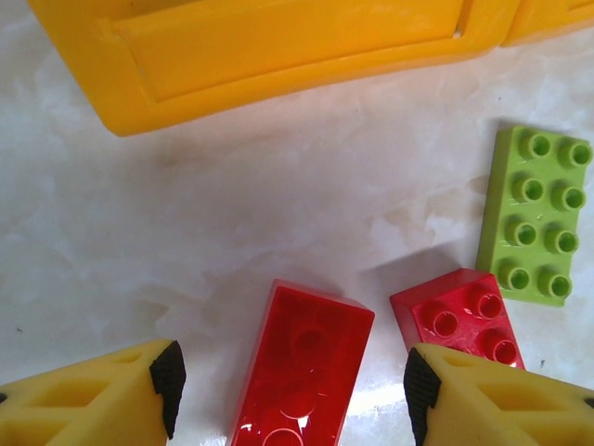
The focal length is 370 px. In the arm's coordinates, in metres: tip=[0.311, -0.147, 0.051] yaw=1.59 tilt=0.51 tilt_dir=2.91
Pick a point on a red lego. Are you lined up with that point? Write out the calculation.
Red lego: pixel (314, 332)
Going straight down, the gripper lands at: (283, 336)
Error right in the picture ≈ 0.010 m
Error up in the picture ≈ 0.002 m
Picture right, in the arm's axes = (cos(yaw), sin(yaw)) = (cos(1.59), sin(1.59)) = (-0.019, 1.000)
Picture up, in the arm's axes = (-sin(yaw), cos(yaw)) = (-1.000, -0.019)
Move = error right · picture right + error up · picture up = 0.010 · (-0.019, 1.000) + 0.002 · (-1.000, -0.019) = (-0.002, 0.010) m
Goal = tip + move = (0.311, -0.147) + (-0.002, 0.010) = (0.309, -0.137) m
Distance to move = √((-0.002)² + 0.010²) = 0.010 m
Lined up (within 0.02 m)? 0.010 < 0.02, so yes
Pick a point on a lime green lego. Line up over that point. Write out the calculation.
Lime green lego: pixel (535, 195)
Going straight down, the gripper lands at: (283, 336)
Error right in the picture ≈ 0.093 m
Error up in the picture ≈ 0.048 m
Picture right, in the arm's axes = (cos(yaw), sin(yaw)) = (cos(1.59), sin(1.59)) = (-0.019, 1.000)
Picture up, in the arm's axes = (-sin(yaw), cos(yaw)) = (-1.000, -0.019)
Move = error right · picture right + error up · picture up = 0.093 · (-0.019, 1.000) + 0.048 · (-1.000, -0.019) = (-0.050, 0.092) m
Goal = tip + move = (0.311, -0.147) + (-0.050, 0.092) = (0.261, -0.055) m
Distance to move = √((-0.050)² + 0.092²) = 0.105 m
Lined up before moving (within 0.02 m)? 0.105 ≥ 0.02, so no
